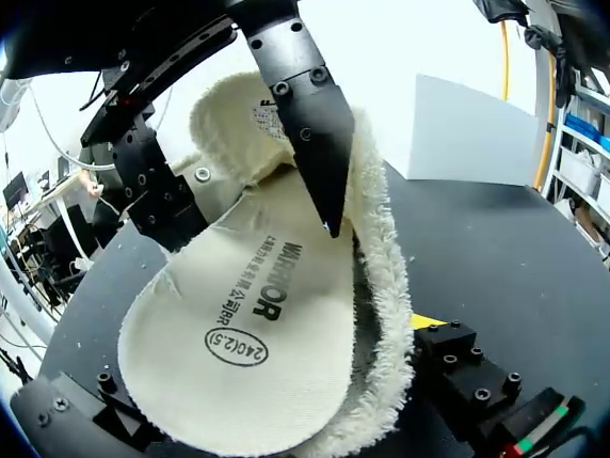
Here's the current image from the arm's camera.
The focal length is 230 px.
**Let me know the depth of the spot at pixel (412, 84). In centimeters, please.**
20.3 cm.

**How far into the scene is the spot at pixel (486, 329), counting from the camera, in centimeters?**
9.3 cm.

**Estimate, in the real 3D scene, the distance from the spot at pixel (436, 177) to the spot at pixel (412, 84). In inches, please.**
5.2 in.

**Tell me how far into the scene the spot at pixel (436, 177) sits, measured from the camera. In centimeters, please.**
26.8 cm.

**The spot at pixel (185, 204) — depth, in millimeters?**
101 mm.

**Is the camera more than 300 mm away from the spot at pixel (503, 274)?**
No.

